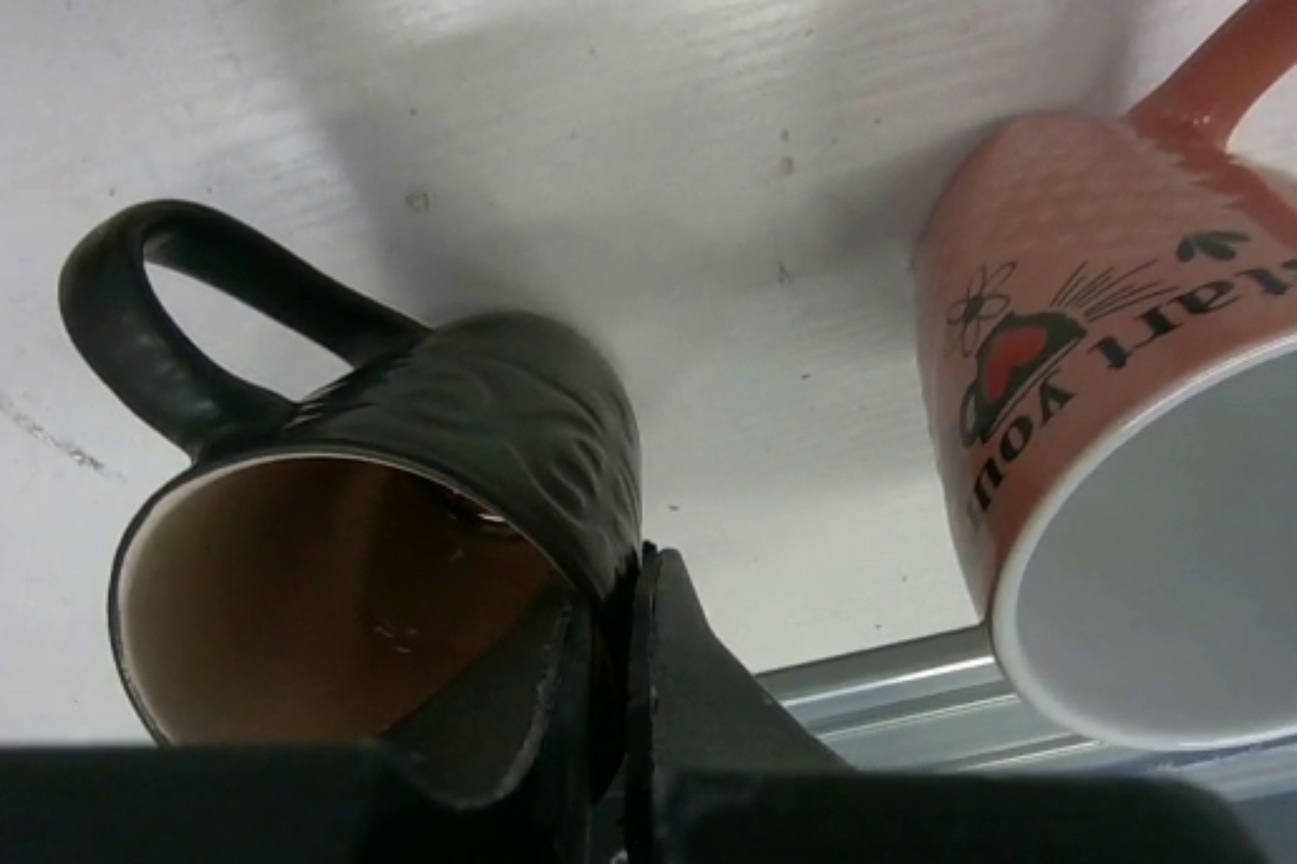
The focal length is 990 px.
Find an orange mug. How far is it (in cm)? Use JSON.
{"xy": [1189, 351], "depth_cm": 9.8}
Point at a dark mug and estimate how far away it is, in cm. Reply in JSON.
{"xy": [348, 545], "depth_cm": 16.9}
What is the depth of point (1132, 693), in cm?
12.9
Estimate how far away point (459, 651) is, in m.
0.17
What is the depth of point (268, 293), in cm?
14.2
